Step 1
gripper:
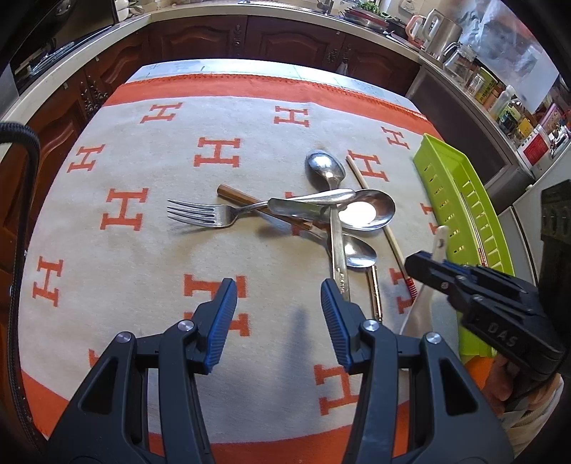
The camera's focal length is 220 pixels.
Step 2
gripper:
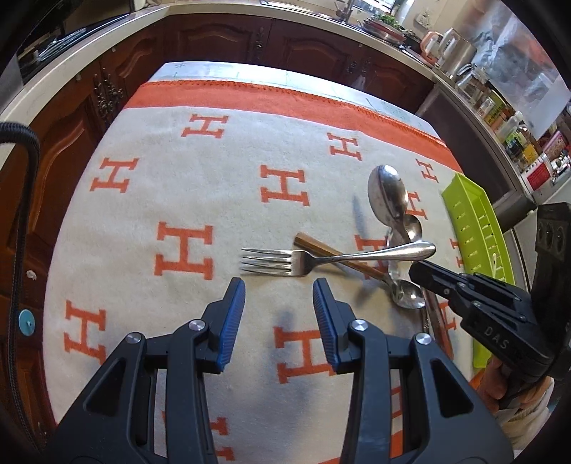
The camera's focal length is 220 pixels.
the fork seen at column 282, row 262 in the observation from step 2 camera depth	7 inches
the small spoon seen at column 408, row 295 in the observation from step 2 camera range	7 inches
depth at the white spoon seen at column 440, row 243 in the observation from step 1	5 inches
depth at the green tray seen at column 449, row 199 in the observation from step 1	8 inches
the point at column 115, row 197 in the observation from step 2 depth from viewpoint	6 inches
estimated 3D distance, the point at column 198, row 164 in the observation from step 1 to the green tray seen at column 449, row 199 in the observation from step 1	11 inches
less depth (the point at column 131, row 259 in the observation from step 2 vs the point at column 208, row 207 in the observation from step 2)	the point at column 131, row 259 in the observation from step 2
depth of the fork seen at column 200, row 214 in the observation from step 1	7 inches
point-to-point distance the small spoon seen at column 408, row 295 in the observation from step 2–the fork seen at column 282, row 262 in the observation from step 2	5 inches
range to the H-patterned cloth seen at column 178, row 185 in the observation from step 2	7 inches
